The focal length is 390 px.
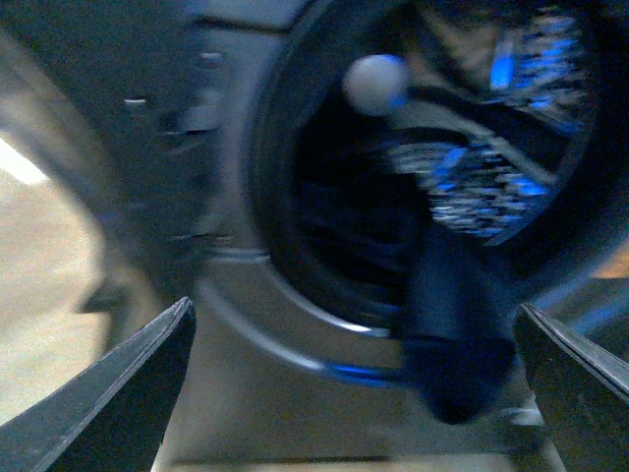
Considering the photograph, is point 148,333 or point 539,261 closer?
point 148,333

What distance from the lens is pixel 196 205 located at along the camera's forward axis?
295 mm

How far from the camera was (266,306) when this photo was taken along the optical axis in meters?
0.389

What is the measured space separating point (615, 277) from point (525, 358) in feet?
1.438

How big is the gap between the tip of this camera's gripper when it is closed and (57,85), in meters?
0.213

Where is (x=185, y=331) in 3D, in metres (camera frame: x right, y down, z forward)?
(-0.030, 0.021, 0.092)

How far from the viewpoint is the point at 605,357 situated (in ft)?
0.253

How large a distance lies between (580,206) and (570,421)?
44.0 centimetres

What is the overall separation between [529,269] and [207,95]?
16.52 inches

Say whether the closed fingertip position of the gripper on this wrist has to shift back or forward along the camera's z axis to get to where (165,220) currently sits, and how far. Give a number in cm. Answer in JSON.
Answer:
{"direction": "forward", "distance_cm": 17.9}

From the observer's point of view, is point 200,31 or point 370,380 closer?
point 200,31

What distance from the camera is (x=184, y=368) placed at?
3.64 inches

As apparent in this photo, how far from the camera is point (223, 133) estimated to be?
0.289 m

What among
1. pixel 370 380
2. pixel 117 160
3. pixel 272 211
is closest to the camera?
pixel 117 160

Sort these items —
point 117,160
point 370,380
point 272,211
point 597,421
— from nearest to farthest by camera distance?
1. point 597,421
2. point 117,160
3. point 272,211
4. point 370,380

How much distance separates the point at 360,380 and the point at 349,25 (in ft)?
1.185

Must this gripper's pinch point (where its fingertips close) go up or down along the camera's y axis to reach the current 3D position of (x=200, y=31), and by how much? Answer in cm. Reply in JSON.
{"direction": "up", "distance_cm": 15.3}

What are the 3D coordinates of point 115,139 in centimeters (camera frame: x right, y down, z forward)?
(-12.0, -6.2, 23.5)

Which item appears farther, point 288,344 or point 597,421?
point 288,344

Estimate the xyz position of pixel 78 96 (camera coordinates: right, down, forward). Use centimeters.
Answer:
(-13.1, -8.0, 21.6)

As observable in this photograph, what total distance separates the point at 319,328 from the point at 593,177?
34.2 cm

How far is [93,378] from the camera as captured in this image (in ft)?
0.227

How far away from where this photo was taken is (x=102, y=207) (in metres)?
0.270

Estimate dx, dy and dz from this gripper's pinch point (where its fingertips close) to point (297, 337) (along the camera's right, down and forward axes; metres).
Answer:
(-0.028, 0.084, 0.317)

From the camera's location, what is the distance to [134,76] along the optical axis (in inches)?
8.68

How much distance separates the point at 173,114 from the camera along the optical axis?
0.247m

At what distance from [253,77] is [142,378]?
0.793 ft
